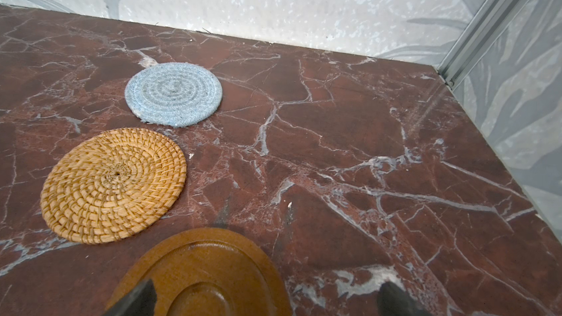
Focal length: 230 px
Prompt: distance from fingertips to the rattan coaster at (115,183)? Tell me briefly.
Response: The rattan coaster at (115,183) is 0.153 meters away.

Prompt: how should u move the fingers to reach the grey-blue coaster at (175,91) (side, height, depth)
Tell me briefly.
Response: That's 0.097 meters to the left, 0.040 meters up and 0.205 meters forward.

